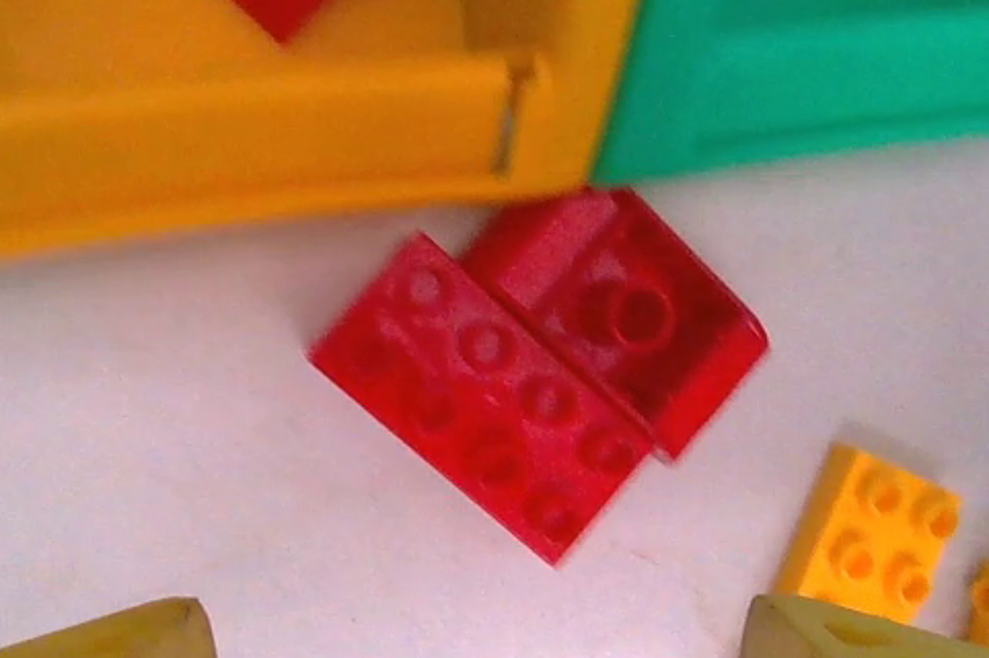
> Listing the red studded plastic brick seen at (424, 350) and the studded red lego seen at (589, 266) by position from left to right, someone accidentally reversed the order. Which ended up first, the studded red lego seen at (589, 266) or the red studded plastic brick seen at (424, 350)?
the studded red lego
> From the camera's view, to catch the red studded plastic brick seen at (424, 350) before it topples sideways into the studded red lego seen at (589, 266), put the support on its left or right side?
right
